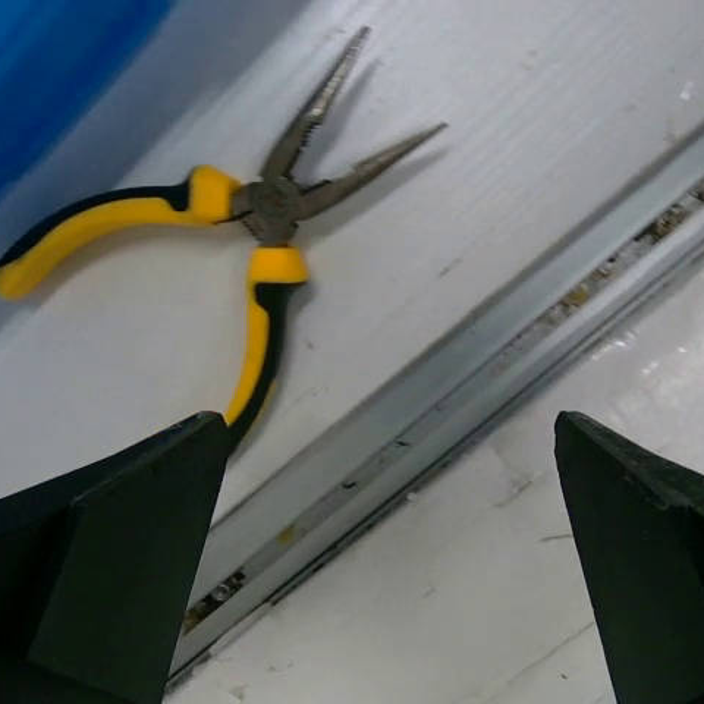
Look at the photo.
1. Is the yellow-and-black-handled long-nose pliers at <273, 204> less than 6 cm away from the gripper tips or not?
no
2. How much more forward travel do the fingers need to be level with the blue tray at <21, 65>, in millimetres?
Around 65 mm forward.
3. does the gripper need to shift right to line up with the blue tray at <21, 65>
no
